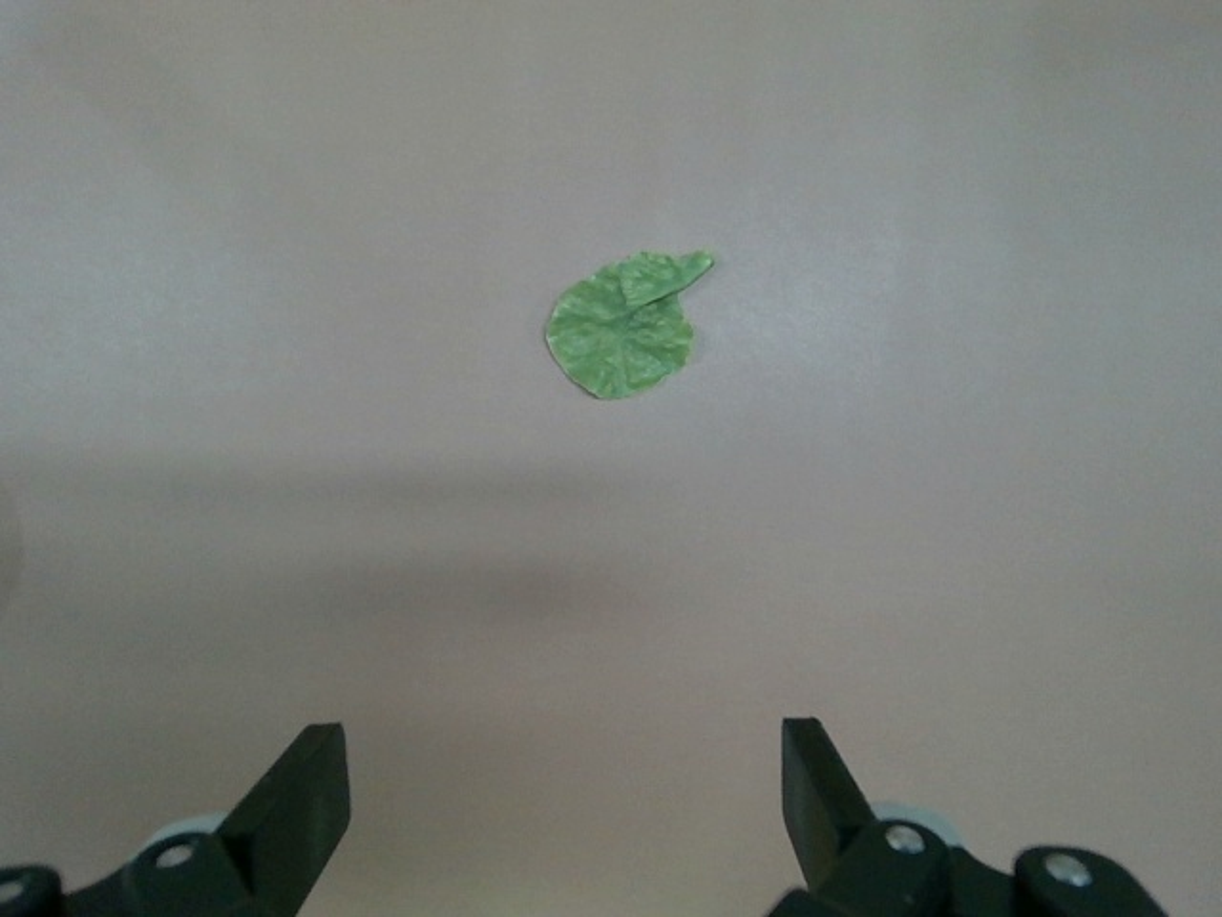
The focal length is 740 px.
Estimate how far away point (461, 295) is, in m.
0.603
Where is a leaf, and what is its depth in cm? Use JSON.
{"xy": [621, 333], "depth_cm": 60.4}
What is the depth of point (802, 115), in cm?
57.7
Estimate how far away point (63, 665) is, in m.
0.655
